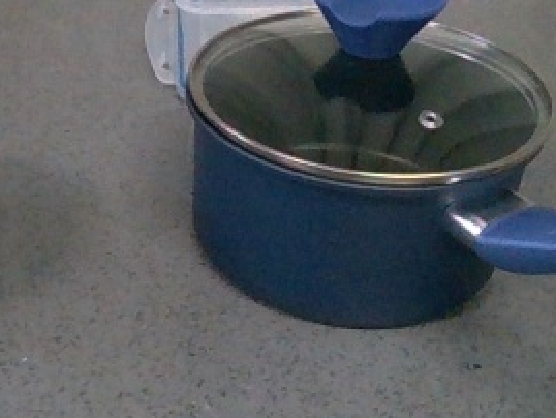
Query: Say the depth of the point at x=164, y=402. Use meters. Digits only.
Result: 0.342
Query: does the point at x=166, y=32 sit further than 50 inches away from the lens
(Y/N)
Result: N
